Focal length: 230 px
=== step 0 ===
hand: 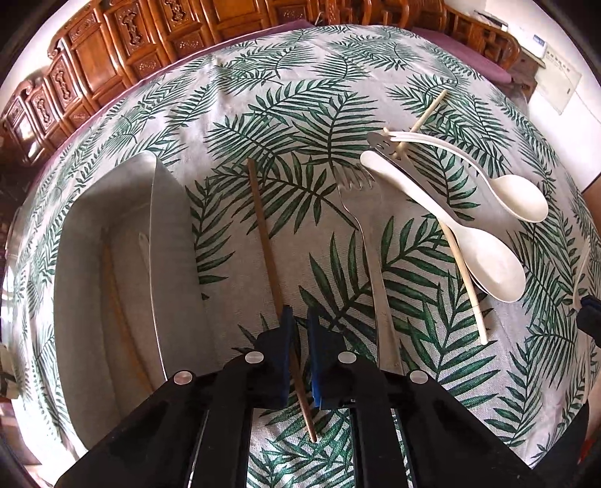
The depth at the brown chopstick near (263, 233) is 15.5 cm.
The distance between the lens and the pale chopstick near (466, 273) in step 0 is 12.7 cm.
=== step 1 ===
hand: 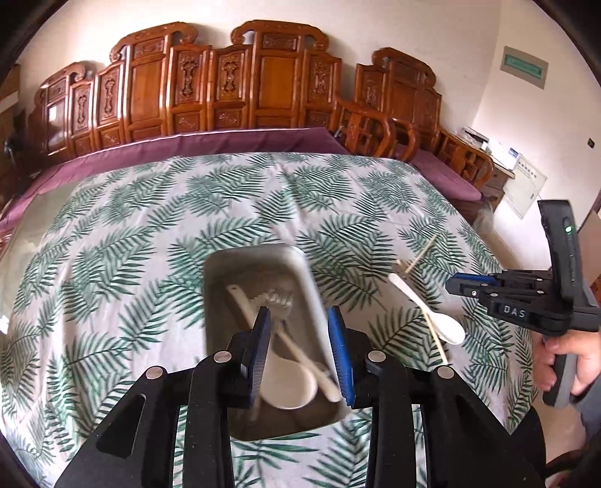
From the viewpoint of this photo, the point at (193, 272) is 29.9 cm away.
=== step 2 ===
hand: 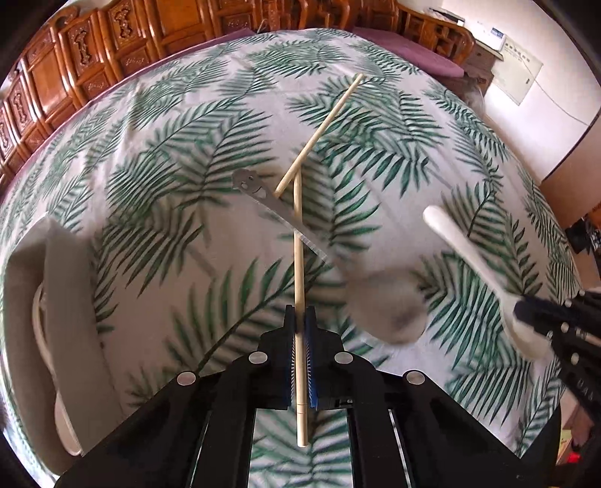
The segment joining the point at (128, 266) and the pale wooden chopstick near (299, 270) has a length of 12.8 cm.
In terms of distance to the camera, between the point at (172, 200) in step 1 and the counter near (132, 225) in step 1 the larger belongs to the point at (172, 200) in step 1.
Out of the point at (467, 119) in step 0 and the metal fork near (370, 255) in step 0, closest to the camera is the metal fork near (370, 255) in step 0.
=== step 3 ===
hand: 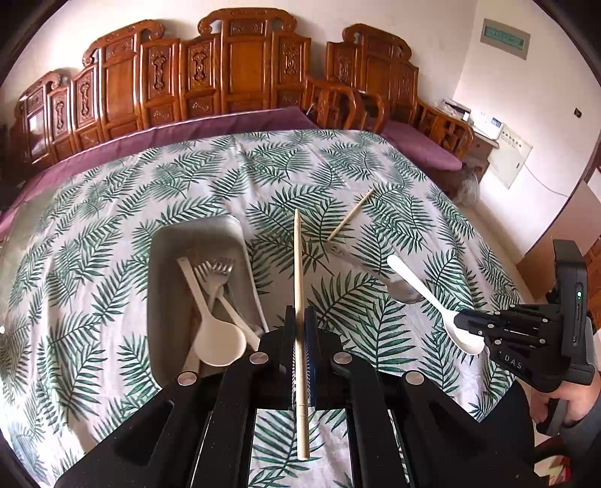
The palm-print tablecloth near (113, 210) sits 34.8 cm from the camera.
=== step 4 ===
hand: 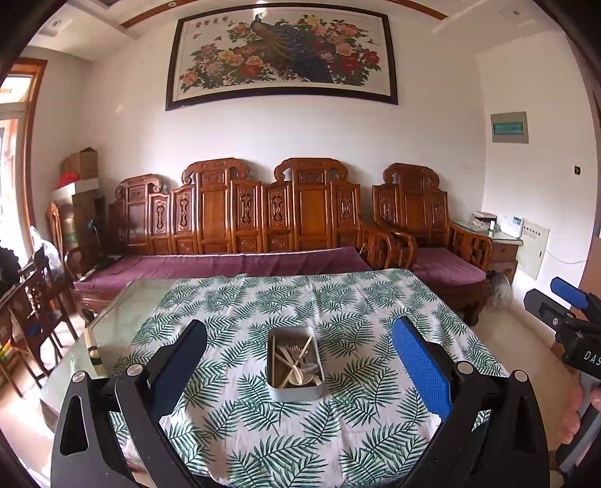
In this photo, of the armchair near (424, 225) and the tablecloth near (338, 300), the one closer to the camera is the tablecloth.
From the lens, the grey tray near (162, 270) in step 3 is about 26.5 cm away.
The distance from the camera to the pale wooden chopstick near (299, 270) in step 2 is 13.6 cm.
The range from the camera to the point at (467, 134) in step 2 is 20.7 cm.
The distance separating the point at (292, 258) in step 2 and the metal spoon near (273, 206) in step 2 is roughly 3.5 cm.
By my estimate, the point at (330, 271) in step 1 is 33.9 cm from the camera.
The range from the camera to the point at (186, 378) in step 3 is 6.6 cm.
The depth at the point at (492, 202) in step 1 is 132.0 cm.
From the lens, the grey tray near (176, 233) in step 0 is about 13.3 cm away.
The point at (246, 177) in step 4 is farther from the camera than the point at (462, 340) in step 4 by 98.9 cm.
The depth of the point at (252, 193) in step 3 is 40.7 cm.
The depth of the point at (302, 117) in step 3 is 100.6 cm.
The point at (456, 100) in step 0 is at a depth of 19.7 cm.
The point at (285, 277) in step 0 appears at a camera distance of 14.3 cm.
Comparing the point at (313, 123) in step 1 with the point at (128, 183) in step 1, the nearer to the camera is the point at (128, 183) in step 1.
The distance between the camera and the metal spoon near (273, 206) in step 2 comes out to 14.8 cm.
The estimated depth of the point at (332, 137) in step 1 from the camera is 106.3 cm.
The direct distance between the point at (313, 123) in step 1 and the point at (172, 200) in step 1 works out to 101.8 cm.
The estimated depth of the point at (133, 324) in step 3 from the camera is 23.1 cm.
